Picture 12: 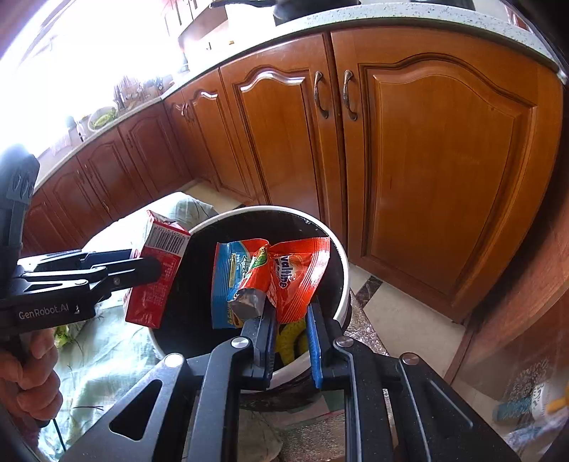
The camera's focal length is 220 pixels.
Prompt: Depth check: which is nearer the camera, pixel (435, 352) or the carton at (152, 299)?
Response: the carton at (152, 299)

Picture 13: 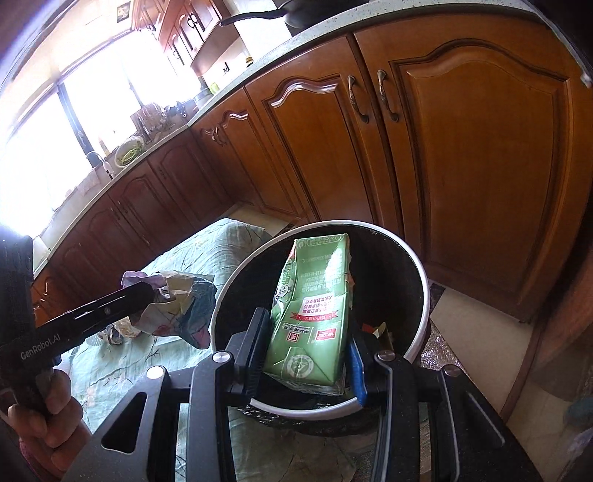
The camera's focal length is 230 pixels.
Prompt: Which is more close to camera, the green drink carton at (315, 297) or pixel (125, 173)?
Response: the green drink carton at (315, 297)

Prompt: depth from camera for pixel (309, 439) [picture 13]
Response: approx. 20.1 cm

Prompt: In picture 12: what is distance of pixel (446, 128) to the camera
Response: approx. 26.6 cm

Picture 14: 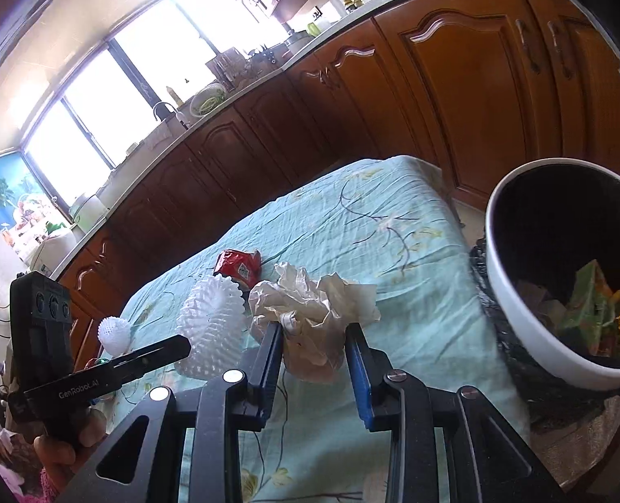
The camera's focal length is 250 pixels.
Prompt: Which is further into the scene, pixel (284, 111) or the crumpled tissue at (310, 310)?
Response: pixel (284, 111)

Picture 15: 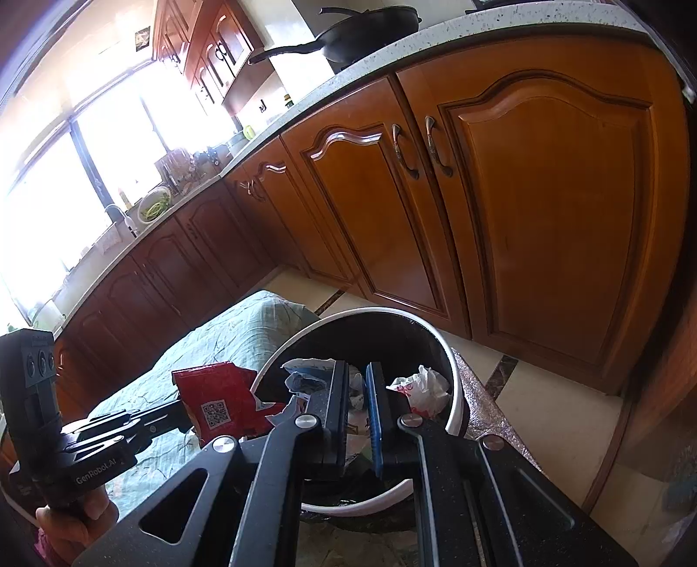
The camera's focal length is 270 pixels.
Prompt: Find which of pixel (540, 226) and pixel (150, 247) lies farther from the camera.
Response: pixel (150, 247)

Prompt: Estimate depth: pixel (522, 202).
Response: approx. 34.6 cm

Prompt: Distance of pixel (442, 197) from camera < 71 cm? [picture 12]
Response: yes

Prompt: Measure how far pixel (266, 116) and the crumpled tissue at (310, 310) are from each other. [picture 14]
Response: approx. 148.1 cm

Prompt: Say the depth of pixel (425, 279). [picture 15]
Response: approx. 68.7 cm

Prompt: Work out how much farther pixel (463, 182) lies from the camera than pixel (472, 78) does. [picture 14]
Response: approx. 32.1 cm

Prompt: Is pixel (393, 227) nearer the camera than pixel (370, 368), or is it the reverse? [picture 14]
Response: pixel (370, 368)

